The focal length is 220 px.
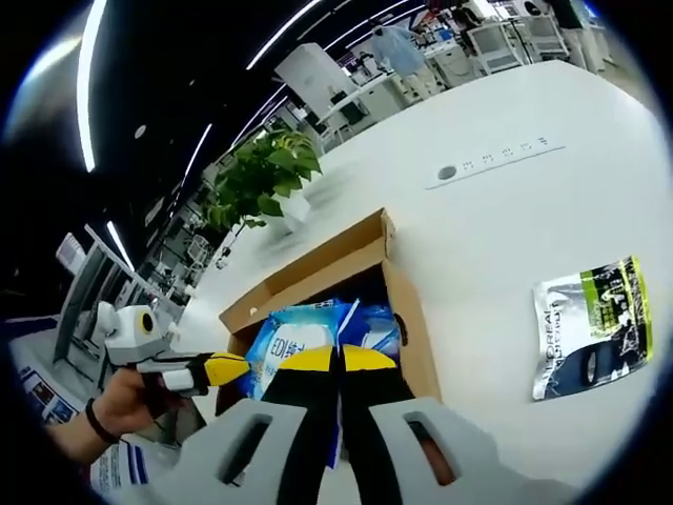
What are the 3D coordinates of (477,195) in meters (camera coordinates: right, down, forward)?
(0.215, -0.082, 0.284)

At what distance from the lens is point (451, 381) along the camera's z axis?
0.169 meters

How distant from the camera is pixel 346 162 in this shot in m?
0.755

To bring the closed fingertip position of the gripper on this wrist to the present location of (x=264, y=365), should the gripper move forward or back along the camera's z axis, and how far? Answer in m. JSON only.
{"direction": "forward", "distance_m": 0.056}

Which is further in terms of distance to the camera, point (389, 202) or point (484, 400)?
point (389, 202)

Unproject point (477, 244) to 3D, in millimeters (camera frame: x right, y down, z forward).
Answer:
(178, -5, 241)

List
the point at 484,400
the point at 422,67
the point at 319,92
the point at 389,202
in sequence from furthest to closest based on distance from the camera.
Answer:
the point at 319,92 > the point at 422,67 > the point at 389,202 > the point at 484,400

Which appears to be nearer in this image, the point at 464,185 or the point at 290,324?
the point at 290,324

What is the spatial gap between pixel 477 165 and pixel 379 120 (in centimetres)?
294.9

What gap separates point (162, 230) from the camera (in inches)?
181.71

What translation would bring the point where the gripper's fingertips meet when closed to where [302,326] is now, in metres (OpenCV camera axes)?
(-0.040, 0.009, 0.044)

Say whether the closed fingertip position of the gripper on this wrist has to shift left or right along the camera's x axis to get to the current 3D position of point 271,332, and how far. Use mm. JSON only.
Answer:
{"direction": "left", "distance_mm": 78}

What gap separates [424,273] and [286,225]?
0.468m

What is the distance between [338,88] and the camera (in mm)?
4230

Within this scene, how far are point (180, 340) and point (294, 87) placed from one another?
223.35 inches

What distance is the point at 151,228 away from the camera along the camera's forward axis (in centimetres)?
444.7

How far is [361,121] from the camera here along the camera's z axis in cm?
405.7

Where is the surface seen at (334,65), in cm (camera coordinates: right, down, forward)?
(-6.7, -444.0, 403.9)

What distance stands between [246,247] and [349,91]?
5006mm

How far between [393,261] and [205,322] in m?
0.822

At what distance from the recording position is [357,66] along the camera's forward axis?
4067mm

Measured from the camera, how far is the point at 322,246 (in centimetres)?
39.7

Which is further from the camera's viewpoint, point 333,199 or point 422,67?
point 422,67

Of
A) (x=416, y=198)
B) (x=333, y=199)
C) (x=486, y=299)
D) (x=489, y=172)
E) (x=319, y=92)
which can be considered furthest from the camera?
(x=319, y=92)

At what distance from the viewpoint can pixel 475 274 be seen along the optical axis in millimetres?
223

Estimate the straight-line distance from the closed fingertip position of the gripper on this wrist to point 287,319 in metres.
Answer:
0.088

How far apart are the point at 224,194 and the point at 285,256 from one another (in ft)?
0.773
